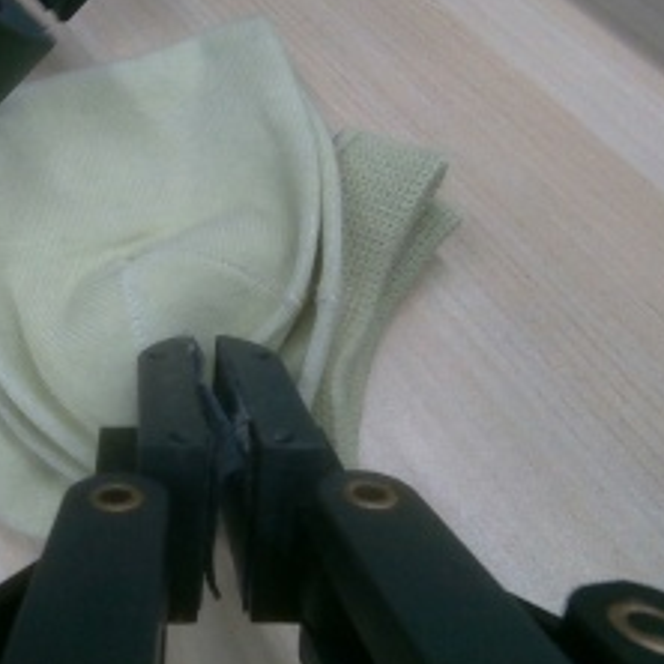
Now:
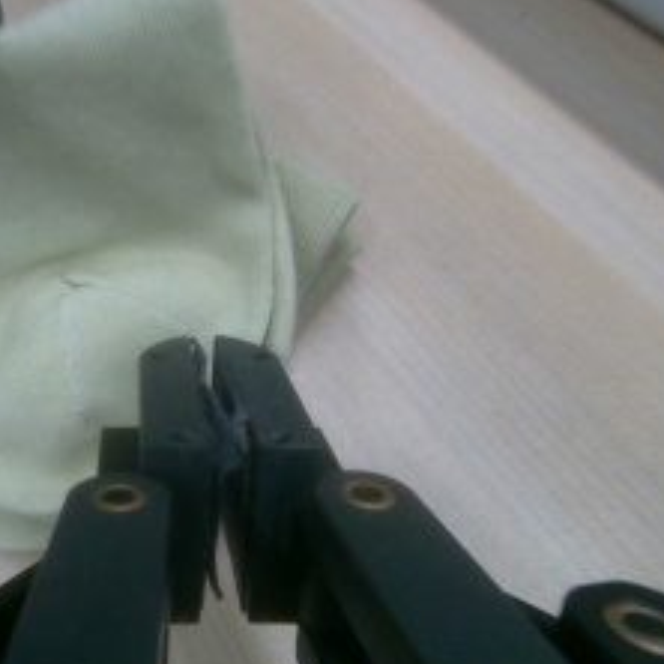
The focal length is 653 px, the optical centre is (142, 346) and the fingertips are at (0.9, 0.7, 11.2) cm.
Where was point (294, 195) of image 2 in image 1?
[373, 162]
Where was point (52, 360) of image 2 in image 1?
[117, 328]
